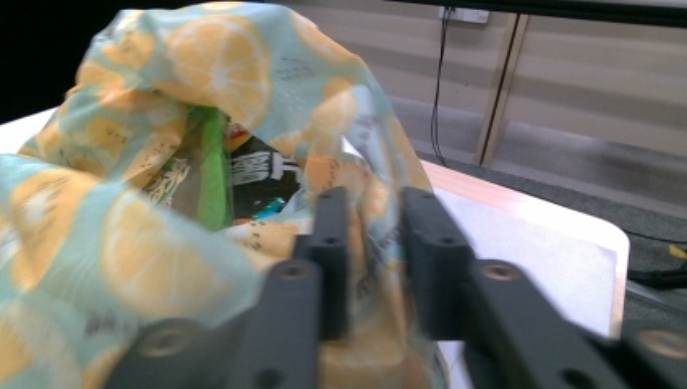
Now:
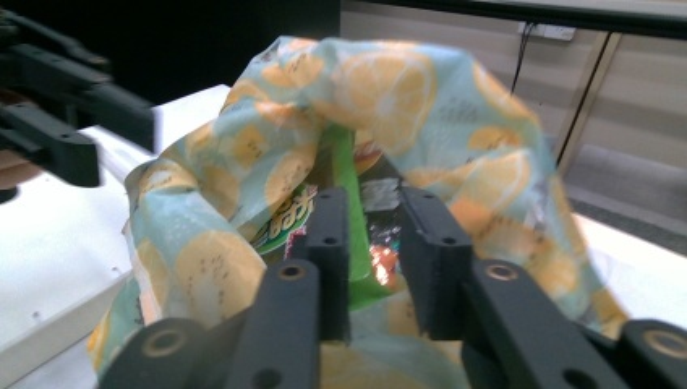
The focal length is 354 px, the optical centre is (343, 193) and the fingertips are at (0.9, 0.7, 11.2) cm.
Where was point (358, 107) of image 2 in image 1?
[198, 83]
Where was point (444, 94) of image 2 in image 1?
[276, 55]
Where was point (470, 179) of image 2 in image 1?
[312, 130]
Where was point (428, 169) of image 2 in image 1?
[290, 133]
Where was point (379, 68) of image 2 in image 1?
[200, 40]
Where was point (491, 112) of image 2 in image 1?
[322, 62]
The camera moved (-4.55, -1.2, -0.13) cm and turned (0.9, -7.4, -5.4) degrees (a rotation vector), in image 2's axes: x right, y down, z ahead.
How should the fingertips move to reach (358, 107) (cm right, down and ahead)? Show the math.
Same point in image 1: (198, 83)
Lens distortion: small
Corrected for the turn = (198, 83) rotated by (-0.9, 7.4, 5.4) degrees = (260, 83)
Parallax in x = 260 − 358 = -98 px
Pixels from centre = 260 − 343 = -83 px
Depth = (focal length × move right − pixels from centre × move ahead) ÷ parallax = (354 × (-4.55) − (-83) × (-0.13)) ÷ (-98) = (-1610.7 − 10.79) ÷ (-98) = -1621.49 ÷ (-98) = 16.5 cm
Right of the camera = (x − centre x) × depth ÷ focal length = (358 − 343) × 16.5 ÷ 354 = 0.7 cm
Down from the camera = (y − centre y) × depth ÷ focal length = (107 − 193) × 16.5 ÷ 354 = -4.0 cm
Offset = (right, down, depth) − fingertips = (0.7, -4.0, 16.5) − (0.9, 0.7, 11.2) = (-0.2, -4.7, 5.3) cm
If I closed now, would that point be between the fingertips? no
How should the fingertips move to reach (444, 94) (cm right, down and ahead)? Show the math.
Same point in image 1: (276, 55)
Lens distortion: small
Corrected for the turn = (276, 55) rotated by (-0.9, 7.4, 5.4) degrees = (335, 60)
Parallax in x = 335 − 444 = -109 px
Pixels from centre = 335 − 343 = -8 px
Depth = (focal length × move right − pixels from centre × move ahead) ÷ parallax = (354 × (-4.55) − (-8) × (-0.13)) ÷ (-109) = (-1610.7 − 1.04) ÷ (-109) = -1611.74 ÷ (-109) = 14.8 cm
Right of the camera = (x − centre x) × depth ÷ focal length = (444 − 343) × 14.8 ÷ 354 = 4.2 cm
Down from the camera = (y − centre y) × depth ÷ focal length = (94 − 193) × 14.8 ÷ 354 = -4.1 cm
Offset = (right, down, depth) − fingertips = (4.2, -4.1, 14.8) − (0.9, 0.7, 11.2) = (3.3, -4.8, 3.6) cm
If I closed now, would that point be between the fingertips? no
